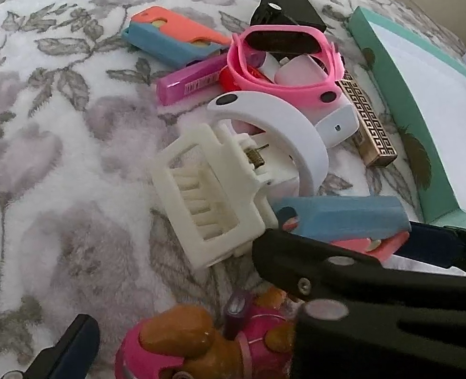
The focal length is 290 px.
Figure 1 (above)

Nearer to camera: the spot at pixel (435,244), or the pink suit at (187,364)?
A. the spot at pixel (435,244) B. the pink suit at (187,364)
B.

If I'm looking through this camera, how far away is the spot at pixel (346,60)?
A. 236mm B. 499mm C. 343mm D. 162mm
A.

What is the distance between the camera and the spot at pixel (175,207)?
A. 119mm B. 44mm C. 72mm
A.

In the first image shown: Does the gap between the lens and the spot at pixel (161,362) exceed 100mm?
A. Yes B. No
B.

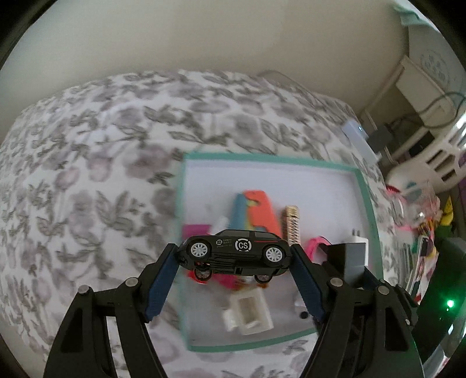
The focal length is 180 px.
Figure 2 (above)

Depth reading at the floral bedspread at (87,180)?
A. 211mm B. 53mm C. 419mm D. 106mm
A.

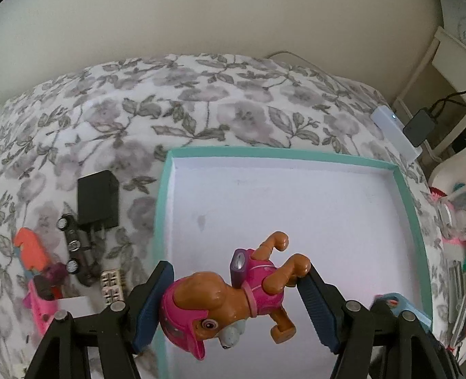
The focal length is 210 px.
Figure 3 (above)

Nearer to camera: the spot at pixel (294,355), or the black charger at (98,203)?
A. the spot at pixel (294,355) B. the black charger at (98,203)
A.

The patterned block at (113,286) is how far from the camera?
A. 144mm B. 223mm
A.

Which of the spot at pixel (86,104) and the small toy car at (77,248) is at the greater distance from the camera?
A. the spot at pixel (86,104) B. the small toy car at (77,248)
A.

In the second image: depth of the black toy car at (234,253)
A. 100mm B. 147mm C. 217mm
A.

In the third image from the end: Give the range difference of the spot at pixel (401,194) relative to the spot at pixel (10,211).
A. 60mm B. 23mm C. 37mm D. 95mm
A.

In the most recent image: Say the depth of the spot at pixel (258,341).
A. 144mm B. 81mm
A.

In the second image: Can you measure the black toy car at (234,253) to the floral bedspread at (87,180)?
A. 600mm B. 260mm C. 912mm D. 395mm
B.

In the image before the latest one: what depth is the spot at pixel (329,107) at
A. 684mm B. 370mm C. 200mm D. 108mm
B.

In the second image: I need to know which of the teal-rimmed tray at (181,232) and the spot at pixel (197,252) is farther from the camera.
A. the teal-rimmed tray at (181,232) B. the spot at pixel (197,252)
A.

